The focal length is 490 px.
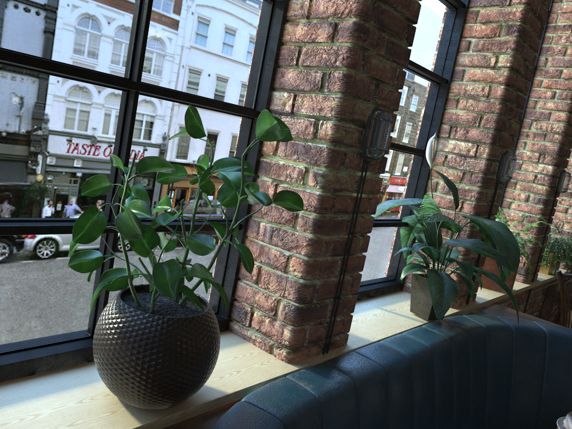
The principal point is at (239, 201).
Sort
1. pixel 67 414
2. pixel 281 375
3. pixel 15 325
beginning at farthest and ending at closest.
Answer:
pixel 281 375
pixel 15 325
pixel 67 414

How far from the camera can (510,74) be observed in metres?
2.13

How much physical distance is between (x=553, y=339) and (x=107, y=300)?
78.6 inches

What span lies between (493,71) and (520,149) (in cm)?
125

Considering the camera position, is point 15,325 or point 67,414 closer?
point 67,414

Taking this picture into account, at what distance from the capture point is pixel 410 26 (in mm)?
1446

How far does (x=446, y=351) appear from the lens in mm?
1800

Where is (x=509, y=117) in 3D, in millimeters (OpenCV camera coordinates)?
(1223, -384, 2232)

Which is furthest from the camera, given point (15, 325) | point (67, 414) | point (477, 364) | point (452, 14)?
point (452, 14)

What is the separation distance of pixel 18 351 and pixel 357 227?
968 mm

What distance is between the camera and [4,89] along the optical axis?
0.97 m

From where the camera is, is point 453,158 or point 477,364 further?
point 453,158

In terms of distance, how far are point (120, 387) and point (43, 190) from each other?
450 millimetres

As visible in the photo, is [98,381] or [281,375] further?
[281,375]

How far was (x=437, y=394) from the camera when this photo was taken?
1726mm

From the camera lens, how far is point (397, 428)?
1.50m

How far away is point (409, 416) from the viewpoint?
155cm

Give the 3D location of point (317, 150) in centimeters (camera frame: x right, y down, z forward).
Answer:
(21, -14, 134)

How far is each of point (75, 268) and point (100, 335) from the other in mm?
159

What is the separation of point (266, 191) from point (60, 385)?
2.44ft

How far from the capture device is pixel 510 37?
213cm

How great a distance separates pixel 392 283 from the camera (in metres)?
2.37

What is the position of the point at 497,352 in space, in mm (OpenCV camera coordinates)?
(1104, 641, 2097)
